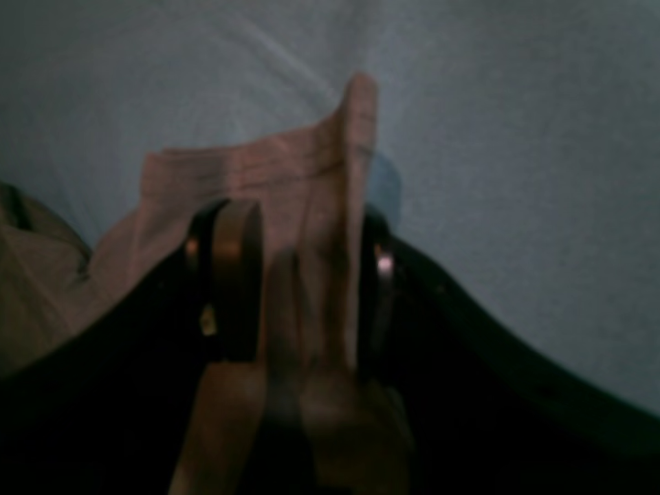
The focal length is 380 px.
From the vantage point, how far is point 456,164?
94 mm

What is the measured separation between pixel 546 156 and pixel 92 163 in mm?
217

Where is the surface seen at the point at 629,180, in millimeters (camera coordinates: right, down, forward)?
(57, -13, 76)

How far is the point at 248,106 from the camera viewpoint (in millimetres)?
139

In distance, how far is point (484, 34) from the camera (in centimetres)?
8.9

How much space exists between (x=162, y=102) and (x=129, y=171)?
0.041 meters

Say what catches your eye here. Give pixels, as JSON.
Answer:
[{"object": "T-shirt", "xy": [273, 171]}]

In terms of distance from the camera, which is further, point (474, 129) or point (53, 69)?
point (53, 69)

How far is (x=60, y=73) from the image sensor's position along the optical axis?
220 millimetres

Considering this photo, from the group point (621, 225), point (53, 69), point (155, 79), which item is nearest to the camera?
point (621, 225)

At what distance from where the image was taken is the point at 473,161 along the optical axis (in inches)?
3.64

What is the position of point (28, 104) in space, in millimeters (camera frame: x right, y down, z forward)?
(-217, -103, 253)

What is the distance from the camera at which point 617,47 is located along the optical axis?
0.251 ft

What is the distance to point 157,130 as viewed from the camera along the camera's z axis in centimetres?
16.7

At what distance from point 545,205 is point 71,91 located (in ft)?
0.825

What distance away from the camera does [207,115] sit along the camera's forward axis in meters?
0.149

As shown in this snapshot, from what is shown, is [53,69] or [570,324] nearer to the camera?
[570,324]
